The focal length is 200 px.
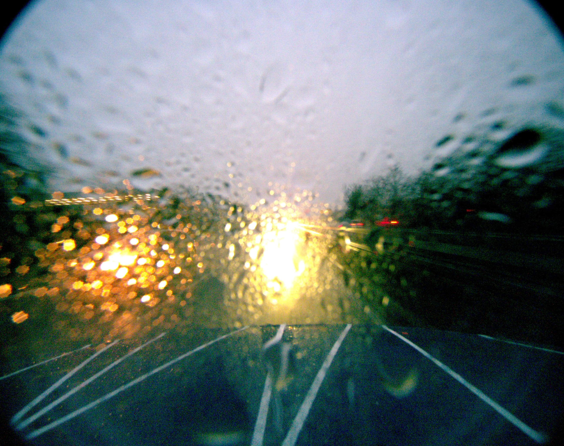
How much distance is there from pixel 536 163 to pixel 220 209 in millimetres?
63653

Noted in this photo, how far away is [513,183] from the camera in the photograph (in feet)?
67.1

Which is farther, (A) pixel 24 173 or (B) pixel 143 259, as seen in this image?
(A) pixel 24 173

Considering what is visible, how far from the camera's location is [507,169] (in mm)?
18166

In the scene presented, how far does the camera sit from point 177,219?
128ft

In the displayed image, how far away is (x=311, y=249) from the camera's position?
1230cm

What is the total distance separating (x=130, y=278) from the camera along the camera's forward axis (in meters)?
5.13

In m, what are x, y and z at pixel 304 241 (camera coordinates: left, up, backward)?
(-1.90, -1.42, -17.18)

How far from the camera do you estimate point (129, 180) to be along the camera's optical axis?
2596cm

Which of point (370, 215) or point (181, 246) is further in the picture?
point (370, 215)

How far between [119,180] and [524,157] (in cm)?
4335

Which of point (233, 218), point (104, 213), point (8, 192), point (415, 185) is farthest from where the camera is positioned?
point (233, 218)

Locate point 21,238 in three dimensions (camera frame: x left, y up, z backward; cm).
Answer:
(1776, -91, -1344)

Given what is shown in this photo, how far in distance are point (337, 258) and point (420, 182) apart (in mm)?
26882

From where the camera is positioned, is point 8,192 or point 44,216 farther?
point 44,216

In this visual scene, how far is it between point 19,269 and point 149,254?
818 cm

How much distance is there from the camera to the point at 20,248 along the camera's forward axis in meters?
12.4

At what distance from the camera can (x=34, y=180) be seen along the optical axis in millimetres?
13885

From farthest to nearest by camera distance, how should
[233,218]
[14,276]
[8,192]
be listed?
[233,218], [8,192], [14,276]

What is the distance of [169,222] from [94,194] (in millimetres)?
18408

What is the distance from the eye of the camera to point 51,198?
1573 cm

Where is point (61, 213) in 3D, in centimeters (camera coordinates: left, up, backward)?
(1880, 103, -1678)

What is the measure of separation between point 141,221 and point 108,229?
1048 centimetres
